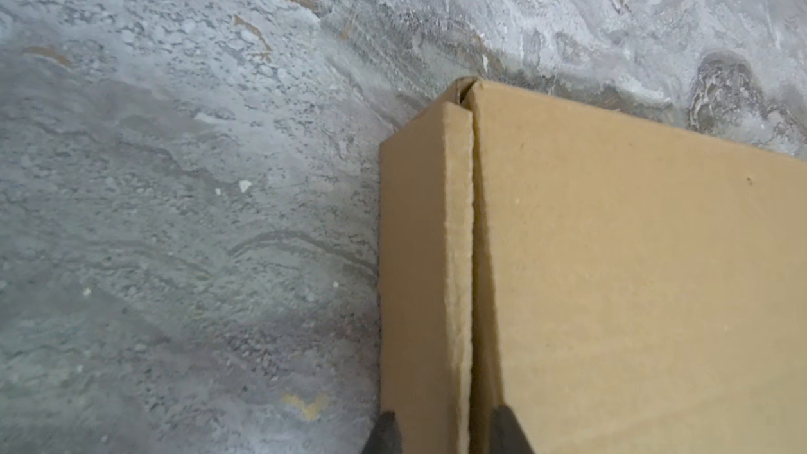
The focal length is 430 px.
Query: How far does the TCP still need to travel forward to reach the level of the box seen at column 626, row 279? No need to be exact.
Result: 5cm forward.
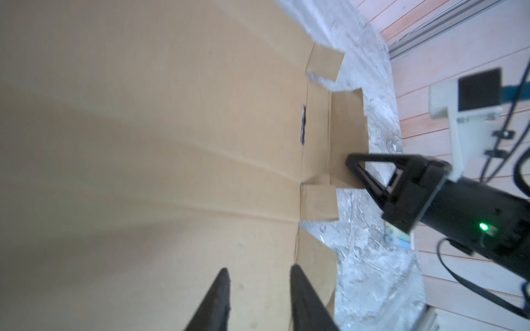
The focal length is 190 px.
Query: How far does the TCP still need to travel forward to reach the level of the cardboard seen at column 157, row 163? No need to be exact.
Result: 8cm forward.
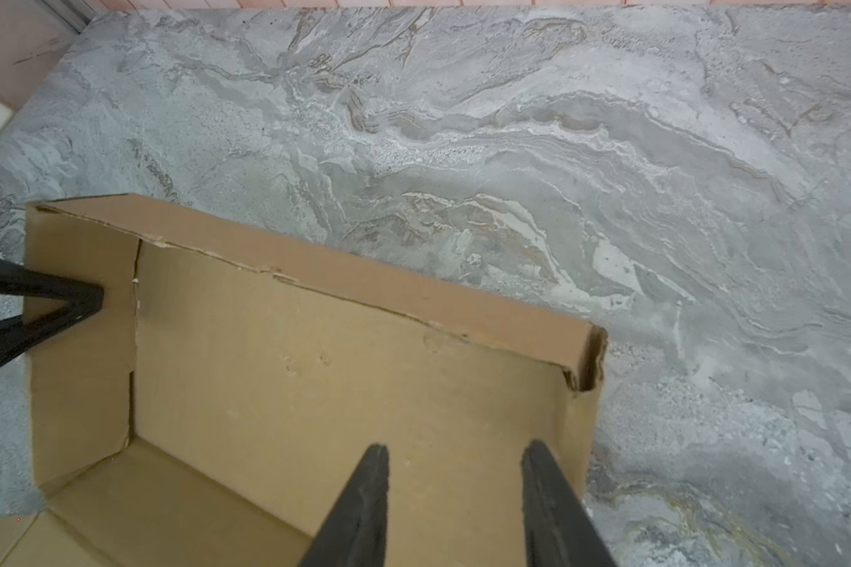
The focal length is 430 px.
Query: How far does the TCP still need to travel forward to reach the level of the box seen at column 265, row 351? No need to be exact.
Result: 12cm forward.
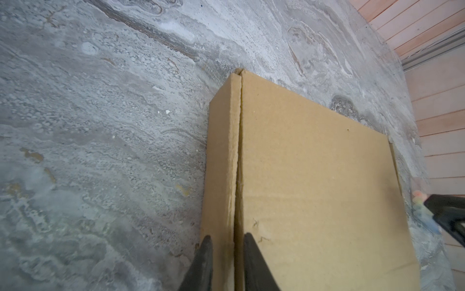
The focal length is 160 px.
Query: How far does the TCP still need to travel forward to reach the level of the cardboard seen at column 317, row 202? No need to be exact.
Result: 4cm forward.
